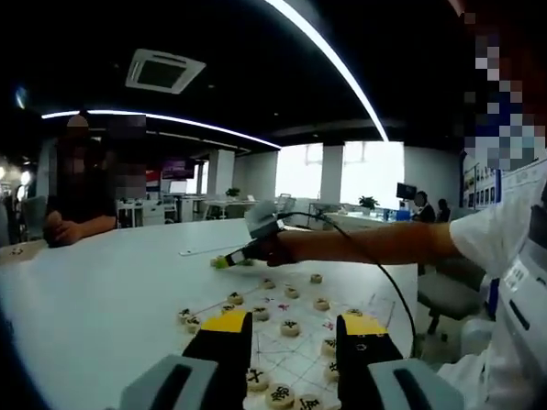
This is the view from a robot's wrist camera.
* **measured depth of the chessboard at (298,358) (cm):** 17.1
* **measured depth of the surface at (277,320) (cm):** 25.2
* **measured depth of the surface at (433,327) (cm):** 64.3
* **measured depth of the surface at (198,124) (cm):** 405.7
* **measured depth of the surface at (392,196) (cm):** 392.2
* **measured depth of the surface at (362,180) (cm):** 446.3
